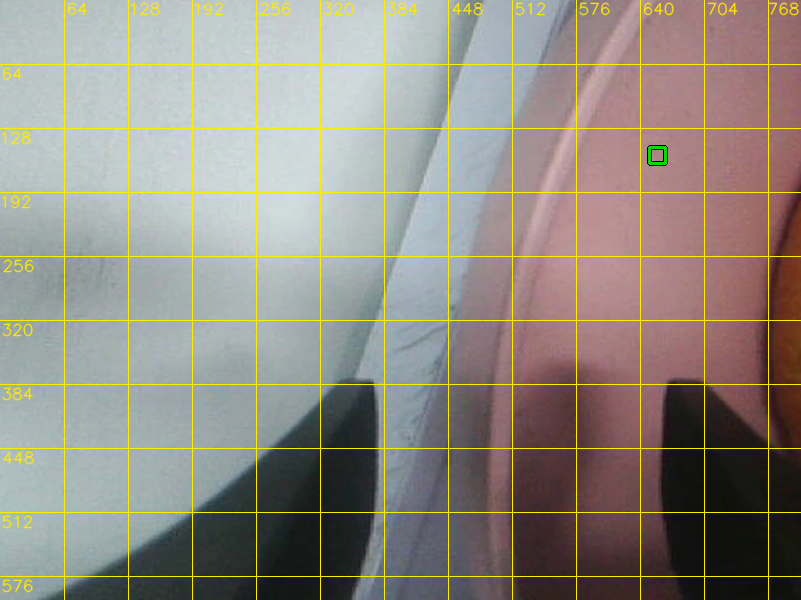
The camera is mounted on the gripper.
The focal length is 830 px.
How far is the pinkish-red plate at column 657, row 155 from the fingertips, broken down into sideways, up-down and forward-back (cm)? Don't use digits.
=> Right three centimetres, up three centimetres, forward five centimetres
